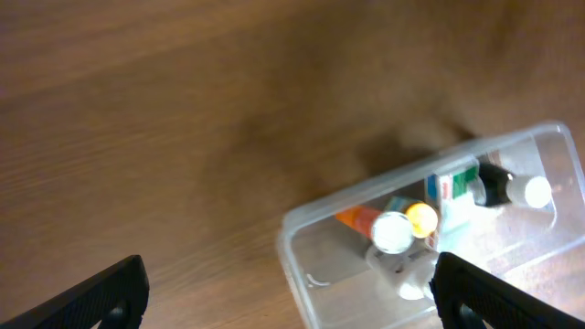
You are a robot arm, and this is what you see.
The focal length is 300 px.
Q1. is the container at (515, 237) left of the jaws
Write 1 for yes and 0 for no.
A1. 0

Q2. If you want to line up with the dark bottle, is it a left or a right move?
A2. Right

